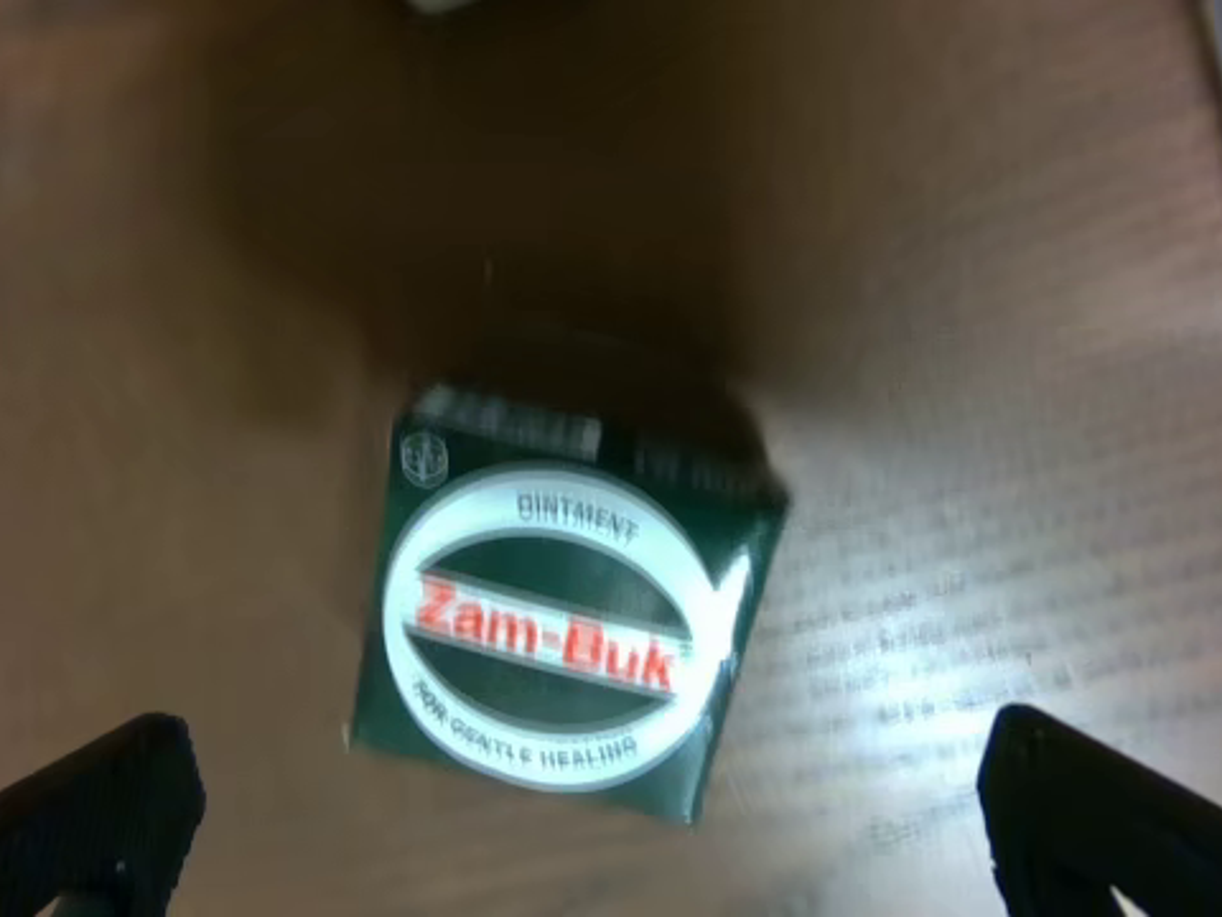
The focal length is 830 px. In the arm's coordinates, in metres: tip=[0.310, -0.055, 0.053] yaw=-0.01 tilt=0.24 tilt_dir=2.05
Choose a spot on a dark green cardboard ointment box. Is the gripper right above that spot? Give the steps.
Dark green cardboard ointment box: at (581, 536)
Where the gripper would land: (590, 614)
Gap right in the image: about -0.001 m
Gap up in the image: about 0.013 m
Image right, in the arm's axes = (cos(yaw), sin(yaw)) = (cos(-0.01), sin(-0.01)) = (1.000, -0.010)
Image up, in the arm's axes = (-sin(yaw), cos(yaw)) = (0.010, 1.000)
Move = gap right * image right + gap up * image up = -0.001 * (1.000, -0.010) + 0.013 * (0.010, 1.000) = (-0.001, 0.013) m
Goal = tip + move = (0.310, -0.055) + (-0.001, 0.013) = (0.309, -0.042) m
Distance to move = sqrt((-0.001)^2 + 0.013^2) = 0.013 m
Lined up (within 0.02 m)? 0.013 < 0.02, so yes
